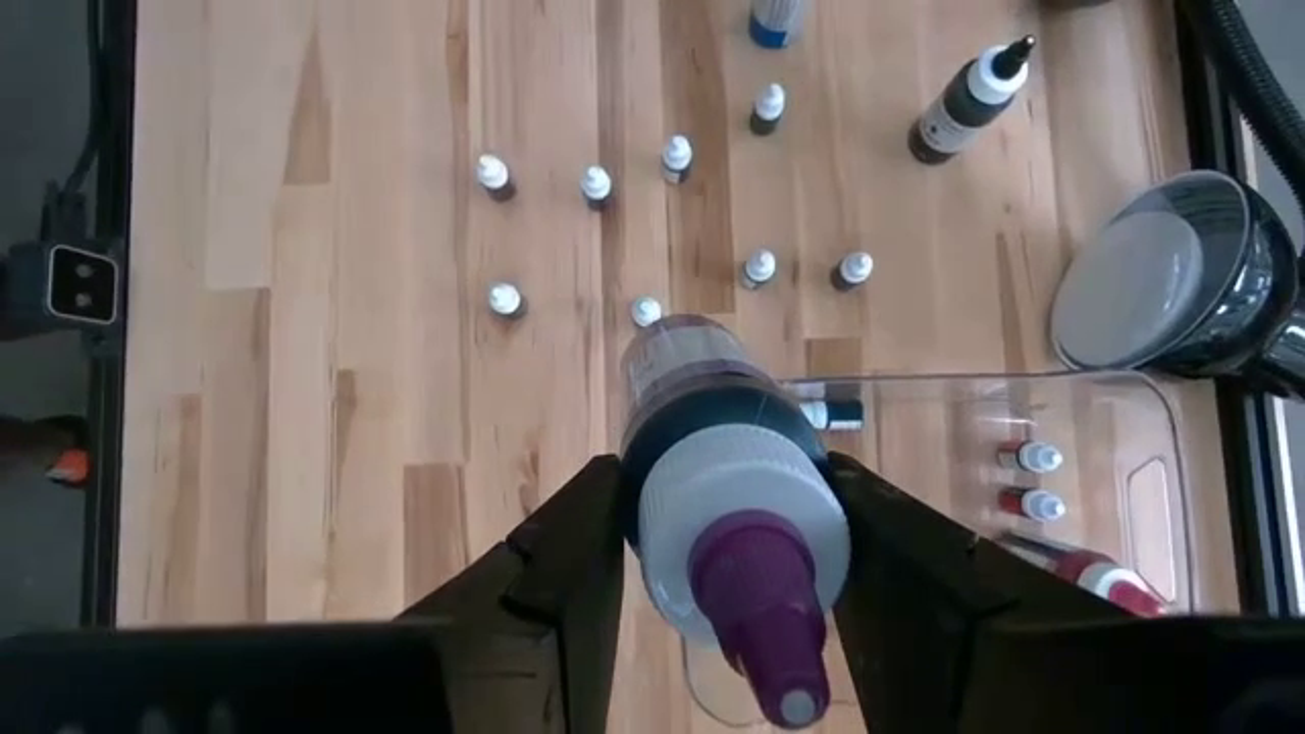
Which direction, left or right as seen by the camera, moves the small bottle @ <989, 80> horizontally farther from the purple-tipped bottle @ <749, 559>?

right

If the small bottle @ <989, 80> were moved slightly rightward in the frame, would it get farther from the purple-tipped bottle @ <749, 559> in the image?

yes

